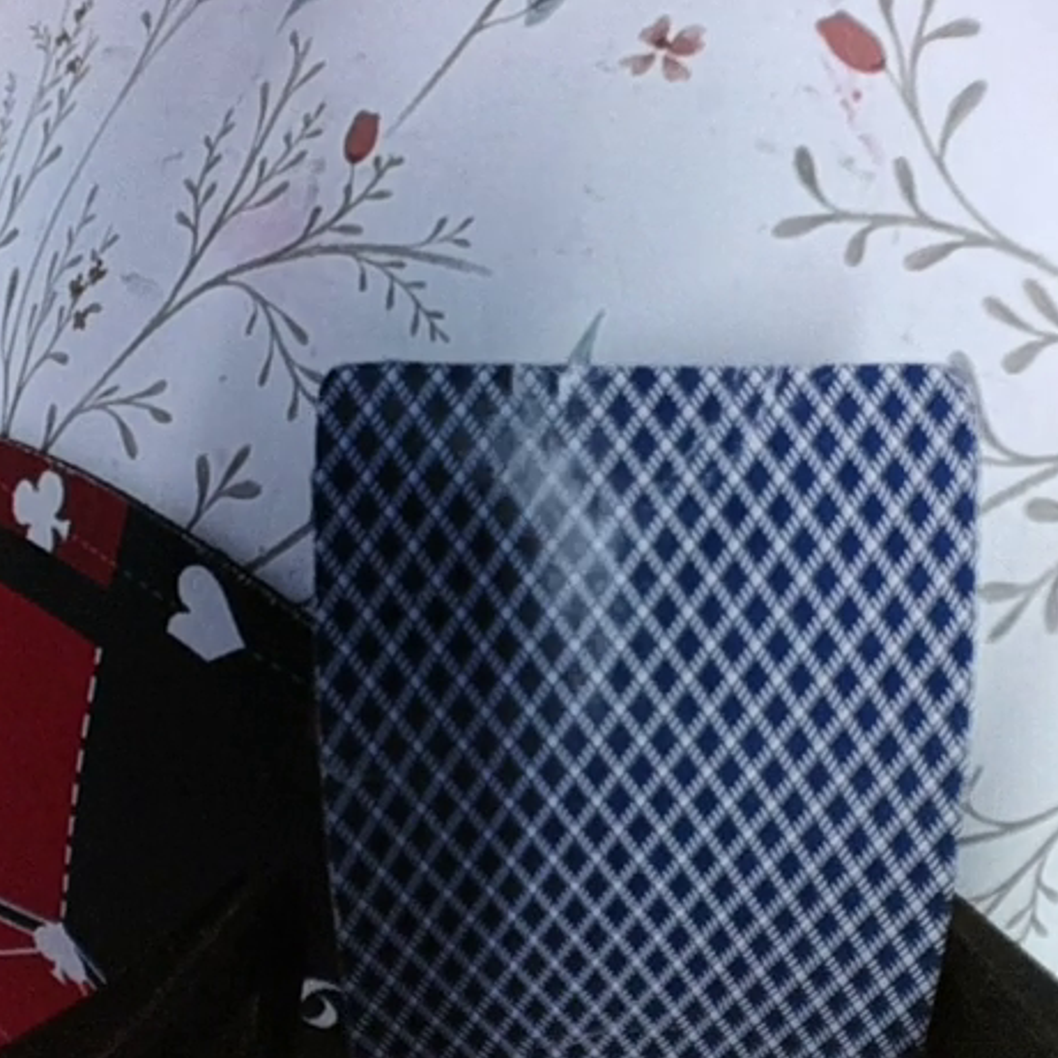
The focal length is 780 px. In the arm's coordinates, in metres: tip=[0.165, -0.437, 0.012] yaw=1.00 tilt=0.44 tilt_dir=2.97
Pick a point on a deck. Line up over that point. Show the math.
Deck: pixel (645, 709)
Spot straight below the gripper: (582, 911)
Offset right in the picture ~ 0.009 m
Offset up in the picture ~ 0.036 m
Picture right, in the arm's axes = (cos(yaw), sin(yaw)) = (cos(1.00), sin(1.00)) = (0.540, 0.841)
Picture up, in the arm's axes = (-sin(yaw), cos(yaw)) = (-0.841, 0.540)
Move = offset right * picture right + offset up * picture up = 0.009 * (0.540, 0.841) + 0.036 * (-0.841, 0.540) = (-0.025, 0.027) m
Target = tip + move = (0.165, -0.437) + (-0.025, 0.027) = (0.140, -0.410) m
Length of the move = sqrt((-0.025)**2 + 0.027**2) = 0.037 m
Lined up before moving (within 0.02 m)? 0.037 >= 0.02, so no
